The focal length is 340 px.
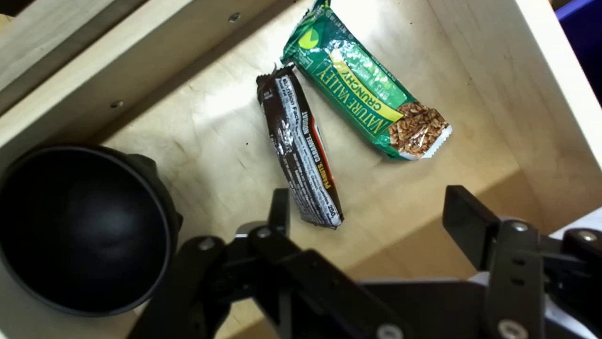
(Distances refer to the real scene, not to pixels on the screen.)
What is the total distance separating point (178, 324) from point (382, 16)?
239 mm

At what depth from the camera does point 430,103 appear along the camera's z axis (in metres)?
0.260

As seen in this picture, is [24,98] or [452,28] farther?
[452,28]

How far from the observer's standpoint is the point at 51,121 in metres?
0.194

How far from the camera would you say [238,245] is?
0.390 ft

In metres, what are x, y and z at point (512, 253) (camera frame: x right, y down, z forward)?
(0.058, 0.024, 0.096)

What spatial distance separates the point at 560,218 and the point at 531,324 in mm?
230

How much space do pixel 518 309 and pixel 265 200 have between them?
0.221 metres

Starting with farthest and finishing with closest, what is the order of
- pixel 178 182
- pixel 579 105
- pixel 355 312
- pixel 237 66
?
1. pixel 178 182
2. pixel 237 66
3. pixel 579 105
4. pixel 355 312

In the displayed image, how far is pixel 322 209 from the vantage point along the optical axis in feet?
0.820

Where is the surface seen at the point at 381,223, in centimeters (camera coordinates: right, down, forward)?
(6.3, 4.7, 28.1)

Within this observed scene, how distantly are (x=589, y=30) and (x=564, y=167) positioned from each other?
374 mm

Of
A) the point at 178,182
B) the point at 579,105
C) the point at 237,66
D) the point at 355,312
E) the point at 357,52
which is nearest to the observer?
the point at 355,312

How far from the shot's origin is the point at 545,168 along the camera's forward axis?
0.760ft

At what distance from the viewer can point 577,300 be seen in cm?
10.6

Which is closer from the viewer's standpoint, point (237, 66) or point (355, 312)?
point (355, 312)

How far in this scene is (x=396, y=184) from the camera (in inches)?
10.78

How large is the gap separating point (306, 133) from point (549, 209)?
19.2cm

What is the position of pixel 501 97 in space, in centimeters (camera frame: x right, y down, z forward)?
(13.2, -4.6, 23.0)

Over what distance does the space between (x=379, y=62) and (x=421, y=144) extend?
67 millimetres

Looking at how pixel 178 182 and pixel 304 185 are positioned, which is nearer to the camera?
pixel 304 185

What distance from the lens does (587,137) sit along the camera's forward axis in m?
0.173

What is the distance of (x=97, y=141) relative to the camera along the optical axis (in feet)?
0.895
